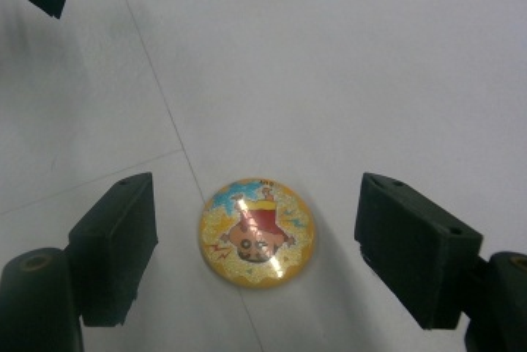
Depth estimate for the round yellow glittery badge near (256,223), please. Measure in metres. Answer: Close to 0.120 metres.
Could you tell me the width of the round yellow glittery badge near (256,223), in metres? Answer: Looks like 0.042 metres.
